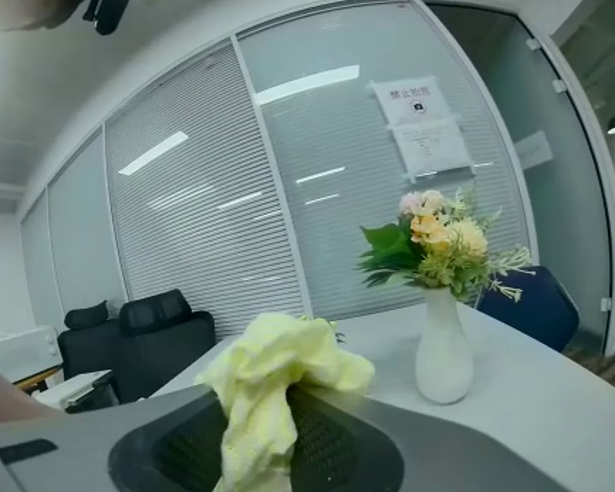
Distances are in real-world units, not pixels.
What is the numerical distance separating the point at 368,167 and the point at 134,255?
134.0 cm

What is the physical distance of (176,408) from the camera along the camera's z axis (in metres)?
0.052

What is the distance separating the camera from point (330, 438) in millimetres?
64

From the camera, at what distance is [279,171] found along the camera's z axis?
946 mm

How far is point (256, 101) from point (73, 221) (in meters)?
1.658

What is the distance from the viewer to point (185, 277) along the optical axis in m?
0.971

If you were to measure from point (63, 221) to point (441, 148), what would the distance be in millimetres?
2623

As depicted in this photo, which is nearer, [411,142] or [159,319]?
[159,319]

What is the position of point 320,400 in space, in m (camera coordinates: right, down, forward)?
(0.008, 0.062, 0.075)

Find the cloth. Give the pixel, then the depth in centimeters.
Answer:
(267, 381), 8.3 centimeters

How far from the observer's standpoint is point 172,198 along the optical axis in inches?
39.15

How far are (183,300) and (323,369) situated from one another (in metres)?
0.974

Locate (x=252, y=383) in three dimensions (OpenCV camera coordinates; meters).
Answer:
(-0.022, 0.058, 0.078)

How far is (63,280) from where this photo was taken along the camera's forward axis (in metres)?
1.079

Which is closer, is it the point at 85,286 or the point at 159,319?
the point at 159,319

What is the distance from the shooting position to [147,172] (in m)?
1.019

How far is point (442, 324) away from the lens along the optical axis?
0.316m

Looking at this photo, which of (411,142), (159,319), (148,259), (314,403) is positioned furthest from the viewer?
(148,259)
